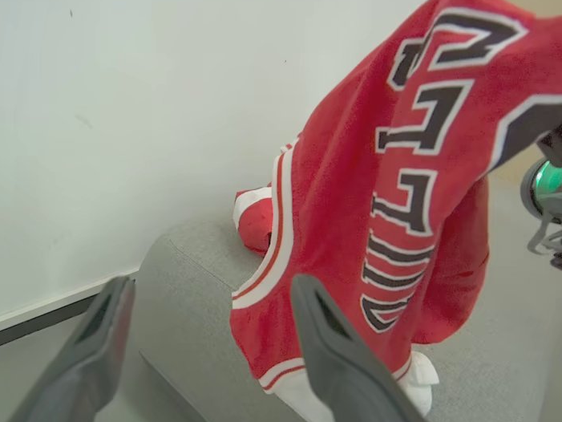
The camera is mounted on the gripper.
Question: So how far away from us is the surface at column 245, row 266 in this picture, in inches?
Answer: 22.7 inches.

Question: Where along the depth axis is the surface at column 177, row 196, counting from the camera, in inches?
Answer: Looks like 36.0 inches.

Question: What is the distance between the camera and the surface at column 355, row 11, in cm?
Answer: I'd estimate 120.1 centimeters.

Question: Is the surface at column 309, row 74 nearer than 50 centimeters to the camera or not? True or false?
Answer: false

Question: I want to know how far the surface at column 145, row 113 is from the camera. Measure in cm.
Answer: Close to 75.6 centimeters.

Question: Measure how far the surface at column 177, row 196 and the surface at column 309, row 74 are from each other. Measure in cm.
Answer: About 51.5 centimeters apart.

